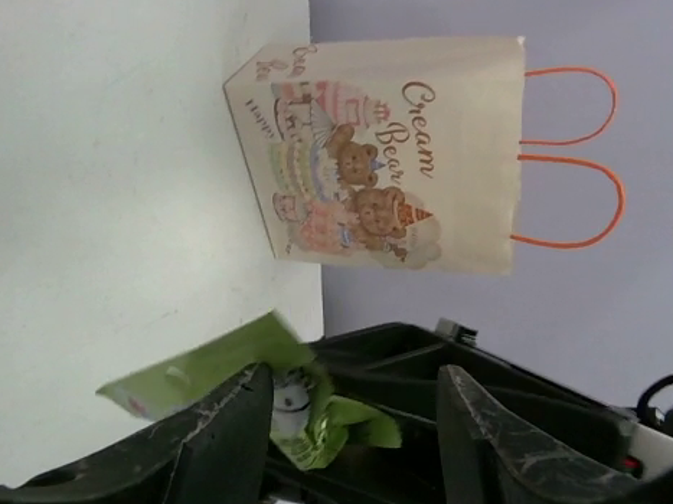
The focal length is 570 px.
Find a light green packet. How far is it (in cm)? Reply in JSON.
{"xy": [314, 421], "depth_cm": 17.6}
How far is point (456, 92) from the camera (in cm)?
48.0
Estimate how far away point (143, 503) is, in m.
0.07
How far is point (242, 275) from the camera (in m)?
0.60
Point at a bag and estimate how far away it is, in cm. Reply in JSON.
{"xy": [381, 144], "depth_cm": 52.2}
